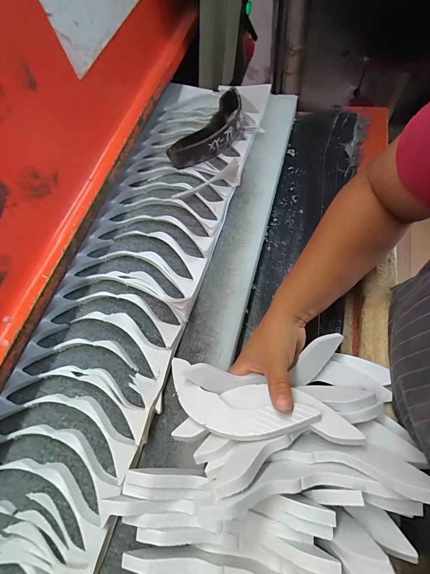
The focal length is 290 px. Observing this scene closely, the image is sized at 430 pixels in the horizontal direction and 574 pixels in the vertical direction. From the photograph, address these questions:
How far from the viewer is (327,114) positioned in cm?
61.9

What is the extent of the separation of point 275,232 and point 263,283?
0.11m

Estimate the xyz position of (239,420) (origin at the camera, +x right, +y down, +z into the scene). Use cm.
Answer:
(2.5, 13.8, 30.5)

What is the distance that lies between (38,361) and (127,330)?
0.464ft

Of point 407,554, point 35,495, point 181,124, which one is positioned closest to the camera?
point 407,554

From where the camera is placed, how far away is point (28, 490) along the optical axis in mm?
356

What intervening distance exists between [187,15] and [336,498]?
0.76 meters

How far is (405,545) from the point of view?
24.9 cm

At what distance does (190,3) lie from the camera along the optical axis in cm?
53.5

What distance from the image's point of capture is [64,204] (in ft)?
1.38

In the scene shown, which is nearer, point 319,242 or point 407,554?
point 407,554

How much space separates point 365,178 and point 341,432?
0.28 meters

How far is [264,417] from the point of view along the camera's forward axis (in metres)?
0.30

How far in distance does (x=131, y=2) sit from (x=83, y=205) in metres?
0.34

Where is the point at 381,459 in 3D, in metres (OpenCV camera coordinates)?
(0.153, 0.158, 0.270)

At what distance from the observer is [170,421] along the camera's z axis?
37.4 cm

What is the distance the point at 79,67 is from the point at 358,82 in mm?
1803

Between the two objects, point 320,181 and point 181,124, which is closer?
point 320,181

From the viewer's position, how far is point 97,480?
342mm

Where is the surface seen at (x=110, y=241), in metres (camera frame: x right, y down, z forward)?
(-0.179, -0.078, 0.505)

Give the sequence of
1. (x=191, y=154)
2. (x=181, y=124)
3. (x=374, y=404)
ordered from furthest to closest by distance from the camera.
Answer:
(x=181, y=124) → (x=191, y=154) → (x=374, y=404)

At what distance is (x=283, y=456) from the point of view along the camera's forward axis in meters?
0.30

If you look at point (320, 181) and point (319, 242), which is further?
point (320, 181)
